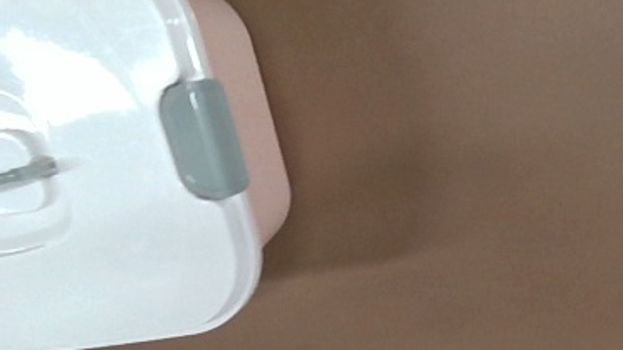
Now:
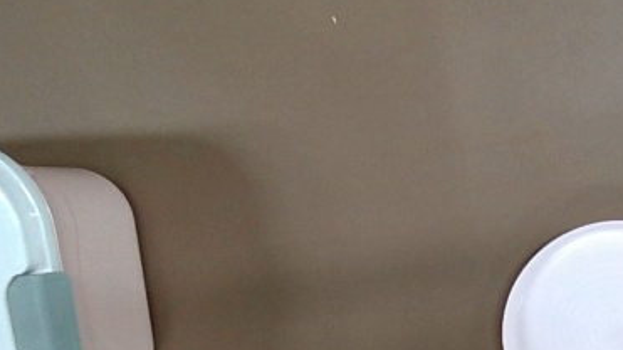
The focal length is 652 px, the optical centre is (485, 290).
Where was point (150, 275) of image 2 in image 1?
[273, 106]
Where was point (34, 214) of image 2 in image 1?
[178, 14]
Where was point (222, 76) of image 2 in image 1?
out of view
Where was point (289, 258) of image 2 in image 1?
[428, 66]
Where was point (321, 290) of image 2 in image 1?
[467, 100]
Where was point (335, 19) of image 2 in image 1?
out of view
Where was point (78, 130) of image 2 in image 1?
out of view
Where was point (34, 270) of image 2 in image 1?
[186, 78]
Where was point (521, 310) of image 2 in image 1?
out of view
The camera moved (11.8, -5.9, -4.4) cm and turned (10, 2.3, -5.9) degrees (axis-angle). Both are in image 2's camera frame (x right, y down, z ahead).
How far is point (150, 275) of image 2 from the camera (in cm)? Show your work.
Match in image 1: (273, 106)
Lens distortion: small
With the camera's turn undone = (273, 106) rotated by (-10, -2.3, 5.9) degrees = (266, 201)
Shift in x = 266 - 150 = 116 px
Pixels from centre = 266 - 485 = -219 px
Depth = (focal length * move right - pixels from centre * move ahead) / shift = (652 * 11.8 - (-219) * (-4.4)) / 116 = (7693.6 - 963.6) / 116 = 6730 / 116 = 58.0 cm
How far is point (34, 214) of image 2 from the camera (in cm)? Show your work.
Match in image 1: (178, 14)
Lens distortion: too large to triangulate
Depth: about 40.9 cm
